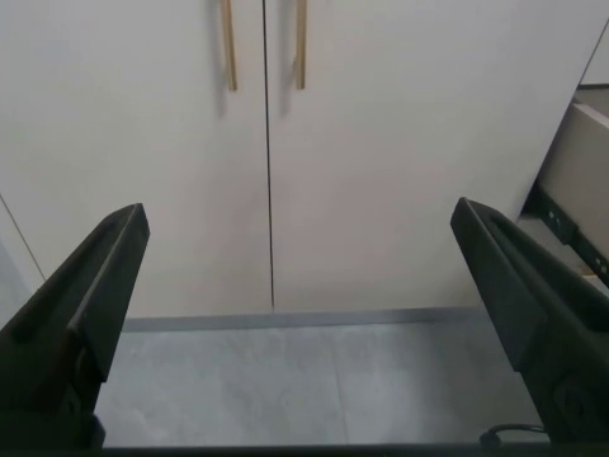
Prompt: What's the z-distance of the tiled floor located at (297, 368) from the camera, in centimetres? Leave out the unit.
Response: 79.0

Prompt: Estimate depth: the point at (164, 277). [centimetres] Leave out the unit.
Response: 66.6

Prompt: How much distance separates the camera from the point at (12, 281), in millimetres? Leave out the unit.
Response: 607

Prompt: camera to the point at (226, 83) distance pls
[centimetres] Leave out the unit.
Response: 47.6

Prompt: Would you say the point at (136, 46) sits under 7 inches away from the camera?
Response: No

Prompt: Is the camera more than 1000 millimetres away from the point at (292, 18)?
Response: No

